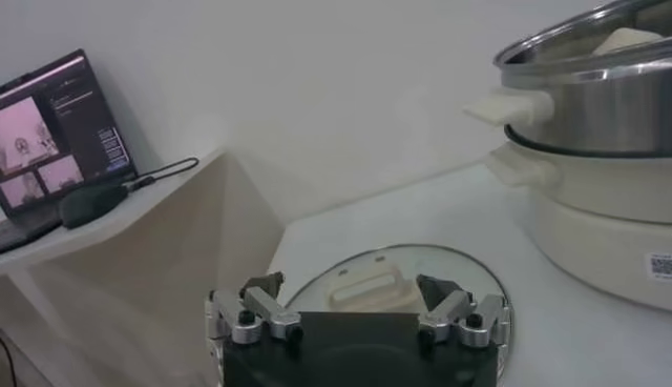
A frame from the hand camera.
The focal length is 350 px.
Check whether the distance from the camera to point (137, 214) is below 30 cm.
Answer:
no
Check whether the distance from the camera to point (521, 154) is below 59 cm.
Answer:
yes
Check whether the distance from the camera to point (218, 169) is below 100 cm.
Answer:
yes
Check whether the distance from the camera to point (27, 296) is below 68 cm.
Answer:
no
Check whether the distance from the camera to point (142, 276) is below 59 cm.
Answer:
no
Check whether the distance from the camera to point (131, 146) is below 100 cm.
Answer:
yes
